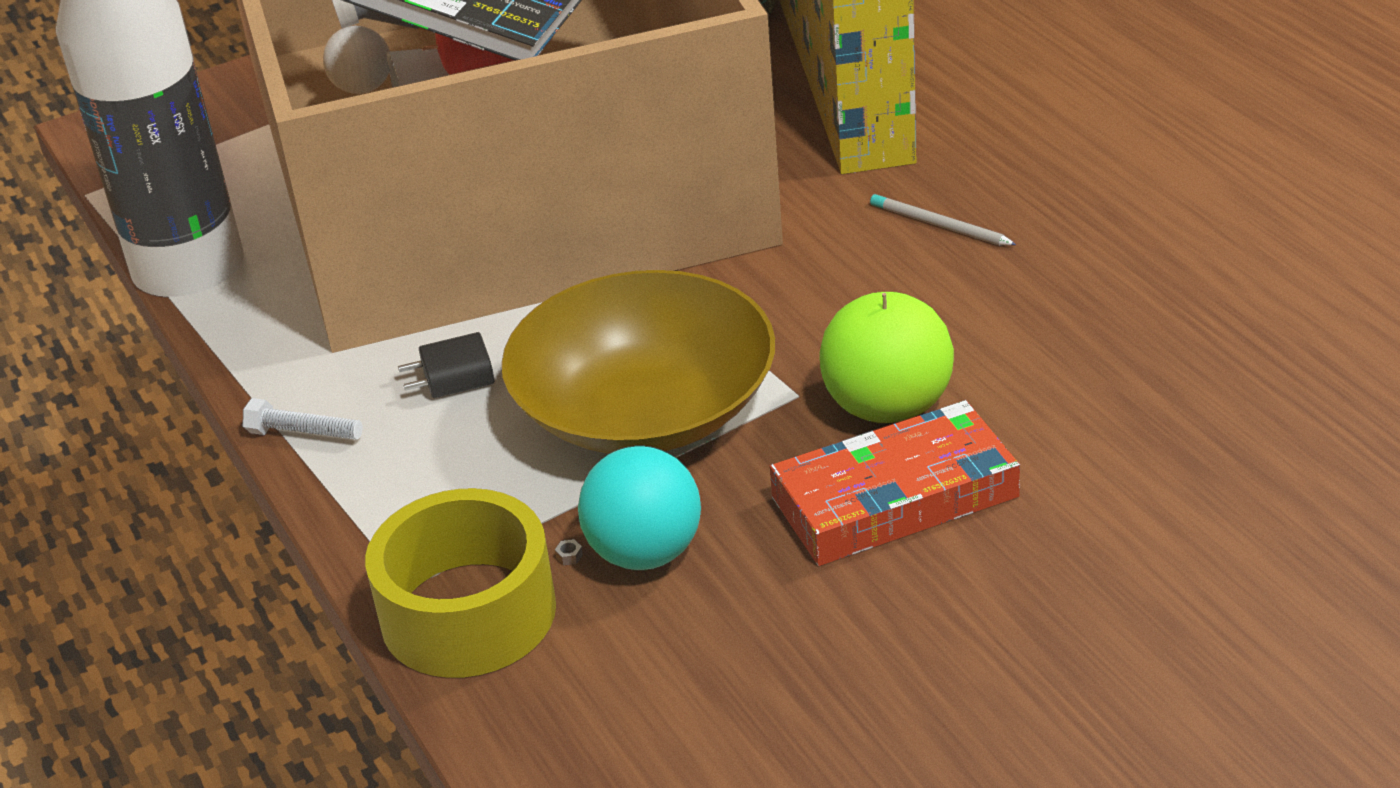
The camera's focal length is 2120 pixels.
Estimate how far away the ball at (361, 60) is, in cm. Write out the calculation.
True size: about 4.4 cm
Opposite edges: (323, 60), (387, 60)
Size in the image = 387 - 323 = 64 px
Distance = focal length * true size / size in the image = 2120 * 4.4 / 64 = 145.8 cm
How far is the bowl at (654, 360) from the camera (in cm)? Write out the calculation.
True size: about 15.9 cm
Opposite edges: (502, 366), (773, 356)
Size in the image = sqrt((773 - 502)^2 + (366 - 356)^2) = 271 px
Distance = focal length * true size / size in the image = 2120 * 15.9 / 271 = 124.4 cm
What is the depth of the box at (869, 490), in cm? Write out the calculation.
True size: about 12.8 cm
Opposite edges: (786, 518), (1003, 446)
Size in the image = sqrt((1003 - 786)^2 + (518 - 446)^2) = 229 px
Distance = focal length * true size / size in the image = 2120 * 12.8 / 229 = 118.5 cm
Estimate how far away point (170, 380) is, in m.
2.545
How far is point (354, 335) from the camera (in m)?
1.333
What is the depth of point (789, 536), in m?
1.172
